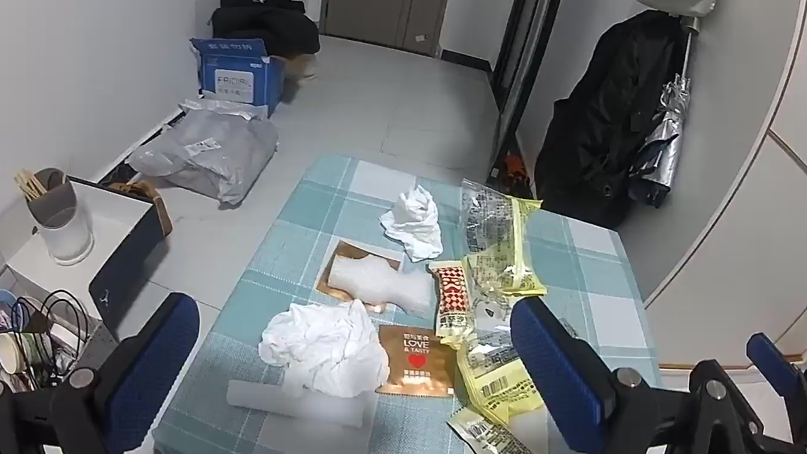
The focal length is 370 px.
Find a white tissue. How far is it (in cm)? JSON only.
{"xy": [410, 221], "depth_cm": 36.3}
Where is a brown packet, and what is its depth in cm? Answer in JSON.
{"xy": [420, 362], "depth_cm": 27.1}
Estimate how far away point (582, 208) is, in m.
0.572
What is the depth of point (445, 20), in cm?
226.4
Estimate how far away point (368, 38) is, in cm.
247.7
